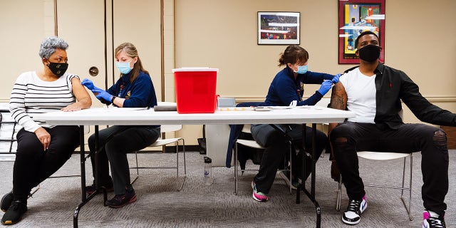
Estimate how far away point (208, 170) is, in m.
2.836
